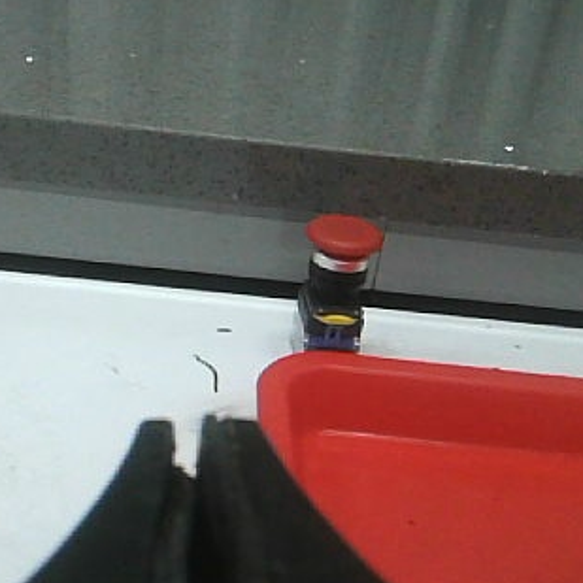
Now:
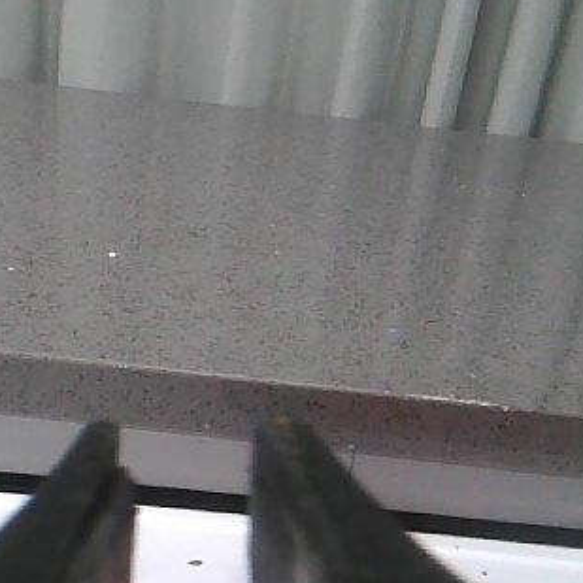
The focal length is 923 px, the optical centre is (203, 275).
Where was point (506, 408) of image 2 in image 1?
[545, 172]
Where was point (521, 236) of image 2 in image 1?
[552, 61]
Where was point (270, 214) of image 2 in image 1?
[293, 36]
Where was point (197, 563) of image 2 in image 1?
[226, 330]
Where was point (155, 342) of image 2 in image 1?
[181, 114]
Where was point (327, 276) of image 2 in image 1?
[354, 79]
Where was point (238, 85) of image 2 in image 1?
out of view
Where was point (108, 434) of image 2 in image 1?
on the gripper
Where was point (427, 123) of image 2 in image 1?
out of view
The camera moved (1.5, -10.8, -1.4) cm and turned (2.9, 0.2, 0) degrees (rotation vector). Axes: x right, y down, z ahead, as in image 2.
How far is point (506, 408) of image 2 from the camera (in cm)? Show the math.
Same point in image 1: (545, 172)
Lens distortion: small
With the camera's turn undone = (545, 172) rotated by (-2.9, -0.2, 0) degrees = (540, 219)
Disparity in y = 219 - 408 = -189 px
Pixels from centre = 219 - 275 = -56 px
Depth = (focal length * move down - pixels from centre * move ahead) / disparity = (923 * (-10.8) - (-56) * (-1.4)) / (-189) = (-9968.4 - 78.4) / (-189) = -10046.8 / (-189) = 53.2 cm
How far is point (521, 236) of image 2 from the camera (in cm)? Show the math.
Same point in image 1: (552, 61)
Lens distortion: small
With the camera's turn undone = (552, 61) rotated by (-2.9, -0.2, 0) degrees = (545, 110)
Disparity in y = 110 - 236 = -126 px
Pixels from centre = 110 - 275 = -165 px
Depth = (focal length * move down - pixels from centre * move ahead) / disparity = (923 * (-10.8) - (-165) * (-1.4)) / (-126) = (-9968.4 - 231) / (-126) = -10199.4 / (-126) = 80.9 cm
